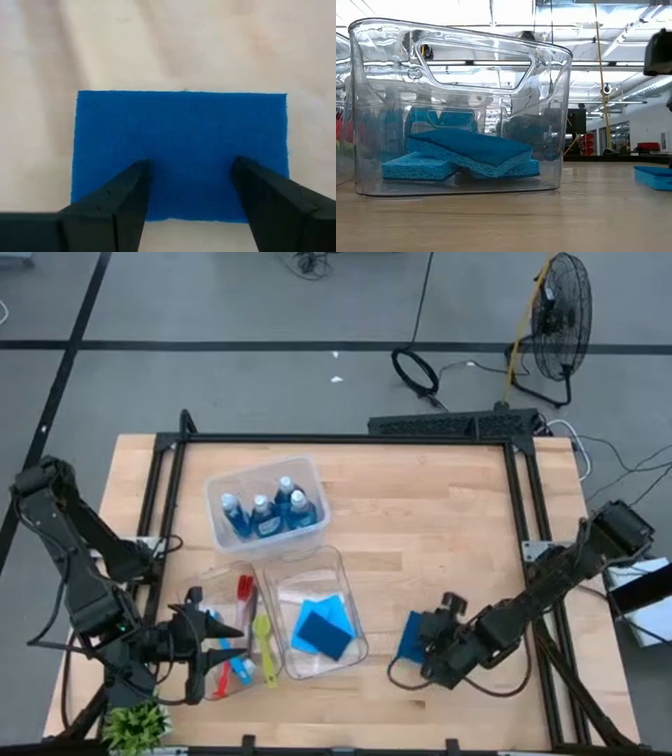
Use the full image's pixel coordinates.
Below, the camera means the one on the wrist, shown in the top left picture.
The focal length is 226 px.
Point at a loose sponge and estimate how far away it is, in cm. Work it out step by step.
Pixel: (183, 133)
Edges: (73, 154), (287, 158)
Size in the image = sqrt((287 - 73)**2 + (158 - 154)**2) = 214 px
Physical size ~ 9.6 cm
Distance = focal length * physical size / size in the image = 226 * 9.6 / 214 = 10.1 cm
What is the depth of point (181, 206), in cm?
9.8
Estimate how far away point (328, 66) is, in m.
0.132
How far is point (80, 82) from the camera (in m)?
0.122
